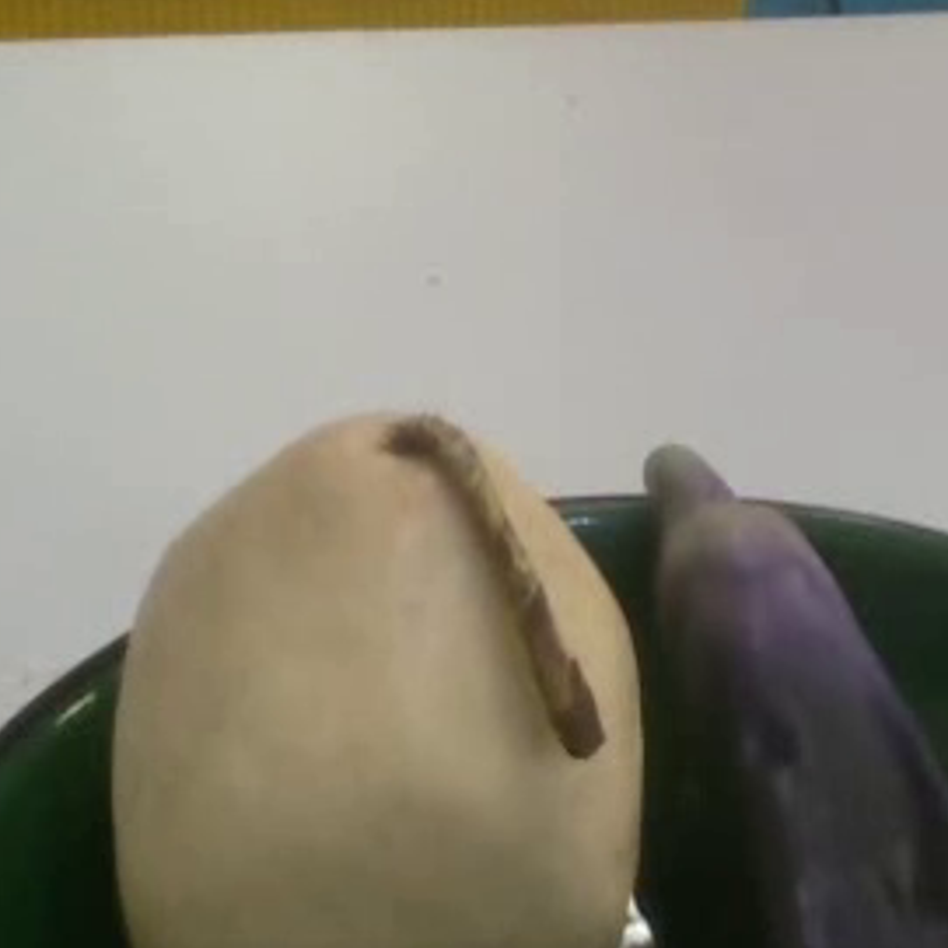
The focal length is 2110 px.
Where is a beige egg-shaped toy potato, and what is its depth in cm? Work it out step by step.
Position in the image: (376, 715)
Endpoints: (113, 760), (641, 760)
Size in the image = 641 - 113 = 528 px
Physical size ≈ 6.3 cm
Distance from the camera = focal length * physical size / size in the image = 2110 * 6.3 / 528 = 25.2 cm
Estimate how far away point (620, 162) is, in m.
0.507
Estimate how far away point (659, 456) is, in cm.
34.5
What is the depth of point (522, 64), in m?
0.538
